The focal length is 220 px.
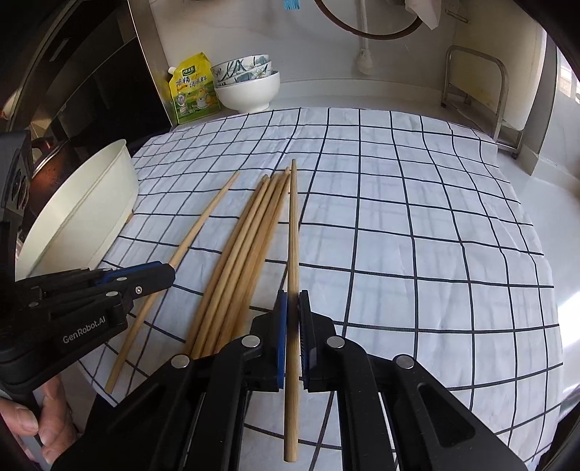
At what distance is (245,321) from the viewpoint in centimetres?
14.0

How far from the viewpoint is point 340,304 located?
0.455 ft

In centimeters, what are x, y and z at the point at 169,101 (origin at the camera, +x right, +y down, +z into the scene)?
(-30.8, -36.9, 41.3)

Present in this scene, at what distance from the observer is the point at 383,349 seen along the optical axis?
0.381 ft

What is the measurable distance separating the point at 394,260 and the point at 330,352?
0.340ft

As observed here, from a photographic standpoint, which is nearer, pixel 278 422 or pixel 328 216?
pixel 278 422

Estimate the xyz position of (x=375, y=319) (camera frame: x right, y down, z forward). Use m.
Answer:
(0.053, 0.046, 0.129)

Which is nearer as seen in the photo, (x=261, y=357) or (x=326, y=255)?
(x=261, y=357)

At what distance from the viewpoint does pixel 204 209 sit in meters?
0.217

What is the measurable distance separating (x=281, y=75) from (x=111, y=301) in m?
0.530

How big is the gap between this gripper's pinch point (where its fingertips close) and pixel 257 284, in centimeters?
3.9

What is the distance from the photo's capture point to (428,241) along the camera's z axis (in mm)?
155

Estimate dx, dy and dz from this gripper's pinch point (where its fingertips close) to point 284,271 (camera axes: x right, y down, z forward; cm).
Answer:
(-0.6, -1.9, 3.1)

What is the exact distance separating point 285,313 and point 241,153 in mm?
248

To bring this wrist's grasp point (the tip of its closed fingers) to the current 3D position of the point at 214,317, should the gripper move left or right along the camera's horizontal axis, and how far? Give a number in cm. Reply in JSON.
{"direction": "left", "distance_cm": 5.3}

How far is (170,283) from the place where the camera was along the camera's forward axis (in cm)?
14.9

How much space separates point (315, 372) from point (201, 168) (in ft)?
0.946

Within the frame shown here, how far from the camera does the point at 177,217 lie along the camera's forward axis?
218 mm

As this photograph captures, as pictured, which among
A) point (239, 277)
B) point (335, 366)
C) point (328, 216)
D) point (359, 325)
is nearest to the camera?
point (335, 366)

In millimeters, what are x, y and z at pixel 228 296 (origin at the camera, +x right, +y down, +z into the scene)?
(-43, 33, 146)

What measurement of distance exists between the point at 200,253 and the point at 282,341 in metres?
0.130

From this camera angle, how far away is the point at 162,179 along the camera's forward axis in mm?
284

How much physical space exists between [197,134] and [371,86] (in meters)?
0.381

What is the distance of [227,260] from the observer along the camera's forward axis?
0.554ft

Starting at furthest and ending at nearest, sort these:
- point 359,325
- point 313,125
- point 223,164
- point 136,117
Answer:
point 136,117
point 313,125
point 223,164
point 359,325

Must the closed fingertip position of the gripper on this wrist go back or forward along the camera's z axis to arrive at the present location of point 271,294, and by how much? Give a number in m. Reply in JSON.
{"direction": "forward", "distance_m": 0.022}
